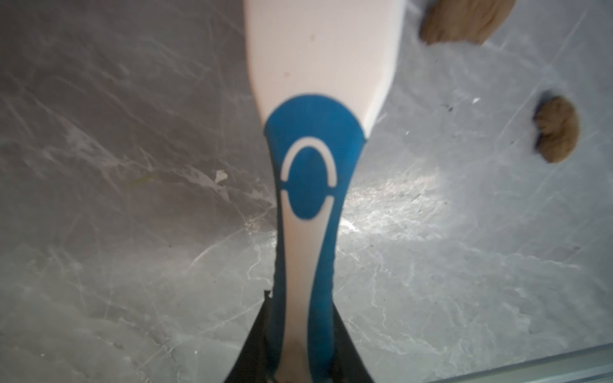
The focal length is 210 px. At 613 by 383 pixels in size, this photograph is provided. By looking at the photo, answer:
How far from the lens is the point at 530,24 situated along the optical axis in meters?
0.099

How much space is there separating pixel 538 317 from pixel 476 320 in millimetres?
47

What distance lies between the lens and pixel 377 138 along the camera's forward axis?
0.368 ft

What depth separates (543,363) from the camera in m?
0.177

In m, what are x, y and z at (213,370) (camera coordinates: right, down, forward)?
(-0.065, 0.128, 0.161)

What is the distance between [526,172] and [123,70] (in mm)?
215

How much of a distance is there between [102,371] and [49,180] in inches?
5.41

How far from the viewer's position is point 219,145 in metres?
0.110

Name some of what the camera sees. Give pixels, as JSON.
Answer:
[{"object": "white-and-blue brush", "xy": [312, 185]}]

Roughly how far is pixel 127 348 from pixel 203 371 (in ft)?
0.181

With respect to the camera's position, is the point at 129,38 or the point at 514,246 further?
the point at 514,246

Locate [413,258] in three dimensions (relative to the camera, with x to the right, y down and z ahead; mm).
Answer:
(72, 42, 137)

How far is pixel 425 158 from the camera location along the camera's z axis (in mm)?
117

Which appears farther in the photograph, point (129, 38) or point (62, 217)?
point (62, 217)

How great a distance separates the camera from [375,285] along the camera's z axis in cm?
14.2

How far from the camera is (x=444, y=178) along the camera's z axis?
0.396 feet

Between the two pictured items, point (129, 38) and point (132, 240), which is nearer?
point (129, 38)

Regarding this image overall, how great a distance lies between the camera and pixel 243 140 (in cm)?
11.0
